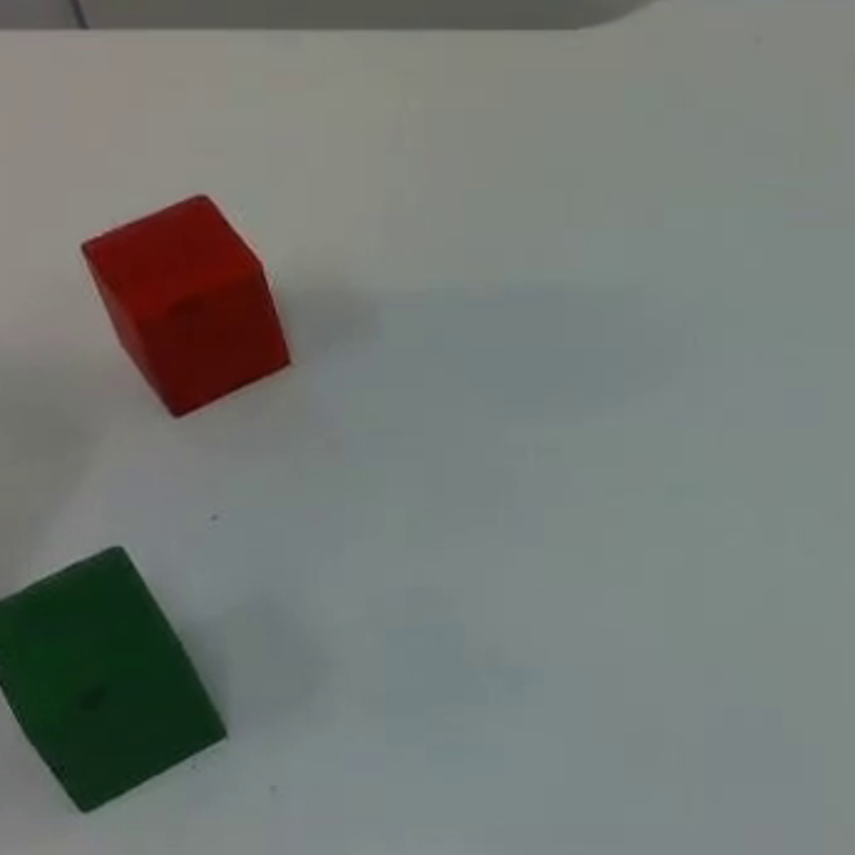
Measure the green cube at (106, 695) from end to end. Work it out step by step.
Actual span ~ 6.7 cm
Edge pixels: (45, 581), (151, 778)
Apparent span = sqrt((151 - 45)**2 + (778 - 581)**2) = 224 px
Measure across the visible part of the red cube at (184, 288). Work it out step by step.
Actual span ~ 6.7 cm
Edge pixels: (151, 214), (230, 391)
Apparent span = sqrt((230 - 151)**2 + (391 - 214)**2) = 194 px
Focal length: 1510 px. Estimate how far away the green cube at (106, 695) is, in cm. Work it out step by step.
Depth = focal length * actual span / apparent span = 1510 * 6.7 / 224 = 45.2 cm
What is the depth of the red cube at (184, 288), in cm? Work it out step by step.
Depth = focal length * actual span / apparent span = 1510 * 6.7 / 194 = 52.1 cm
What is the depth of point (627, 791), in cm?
46.1
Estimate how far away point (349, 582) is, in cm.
51.2
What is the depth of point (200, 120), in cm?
66.2
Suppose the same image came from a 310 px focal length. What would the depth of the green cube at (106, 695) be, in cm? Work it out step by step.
Depth = focal length * actual span / apparent span = 310 * 6.7 / 224 = 9.3 cm
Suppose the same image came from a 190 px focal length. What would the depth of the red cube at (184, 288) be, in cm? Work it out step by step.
Depth = focal length * actual span / apparent span = 190 * 6.7 / 194 = 6.6 cm
